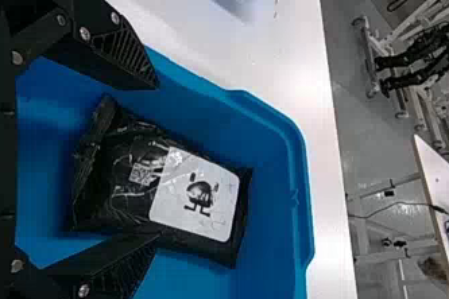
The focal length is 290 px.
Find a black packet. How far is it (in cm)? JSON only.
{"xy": [151, 187], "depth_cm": 19.7}
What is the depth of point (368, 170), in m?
2.352
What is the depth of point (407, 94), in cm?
379.7
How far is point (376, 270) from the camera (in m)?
1.912
